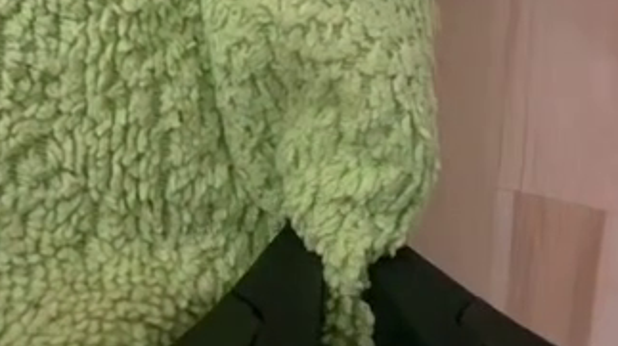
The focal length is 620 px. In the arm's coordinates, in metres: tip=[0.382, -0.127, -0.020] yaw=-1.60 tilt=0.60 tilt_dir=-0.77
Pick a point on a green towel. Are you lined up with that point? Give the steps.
Green towel: at (343, 291)
Where the gripper would land if lowered vertically: (343, 249)
Gap right in the picture ~ -0.012 m
Gap up in the picture ~ -0.003 m
Picture right, in the arm's axes = (cos(yaw), sin(yaw)) = (cos(-1.60), sin(-1.60)) = (-0.029, -1.000)
Picture up, in the arm's axes = (-sin(yaw), cos(yaw)) = (1.000, -0.029)
Move = gap right * picture right + gap up * picture up = -0.012 * (-0.029, -1.000) + (-0.003) * (1.000, -0.029) = (-0.003, 0.012) m
Target = tip + move = (0.382, -0.127) + (-0.003, 0.012) = (0.379, -0.115) m
Distance to move = sqrt((-0.003)**2 + 0.012**2) = 0.012 m
Lined up (within 0.02 m)? 0.012 < 0.02, so yes
